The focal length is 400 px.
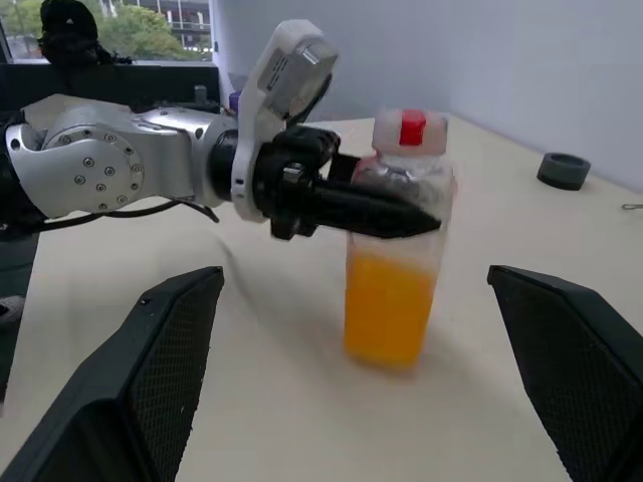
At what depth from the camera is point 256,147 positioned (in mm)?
238

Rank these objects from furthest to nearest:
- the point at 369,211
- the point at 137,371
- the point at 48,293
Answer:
the point at 48,293
the point at 369,211
the point at 137,371

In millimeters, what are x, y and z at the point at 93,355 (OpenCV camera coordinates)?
(-36, 19, 64)

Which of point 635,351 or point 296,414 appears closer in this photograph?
point 635,351

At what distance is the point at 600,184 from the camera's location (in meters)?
0.617

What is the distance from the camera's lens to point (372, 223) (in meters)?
0.222

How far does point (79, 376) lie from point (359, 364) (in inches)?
9.71

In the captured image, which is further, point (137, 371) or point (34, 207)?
point (34, 207)

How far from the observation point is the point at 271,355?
28.8 cm

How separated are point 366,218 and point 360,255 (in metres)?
0.030

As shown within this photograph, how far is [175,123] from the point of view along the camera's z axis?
0.260 m

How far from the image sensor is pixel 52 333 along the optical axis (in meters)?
0.293

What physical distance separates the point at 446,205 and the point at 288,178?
9.3cm

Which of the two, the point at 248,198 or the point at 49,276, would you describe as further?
the point at 49,276

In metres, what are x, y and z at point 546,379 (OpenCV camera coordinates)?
(0.046, 0.028, 0.079)

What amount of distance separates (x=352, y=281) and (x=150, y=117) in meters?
0.173

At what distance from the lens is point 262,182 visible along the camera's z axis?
24.1 cm

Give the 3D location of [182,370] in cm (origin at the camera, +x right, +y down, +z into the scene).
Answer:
(-2.6, 2.5, 7.6)

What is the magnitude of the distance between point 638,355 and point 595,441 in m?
0.016

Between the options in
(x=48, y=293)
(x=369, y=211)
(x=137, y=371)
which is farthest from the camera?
(x=48, y=293)

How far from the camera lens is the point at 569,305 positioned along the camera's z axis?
74mm

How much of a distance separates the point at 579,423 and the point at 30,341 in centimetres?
33.7

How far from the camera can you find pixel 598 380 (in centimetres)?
6.5
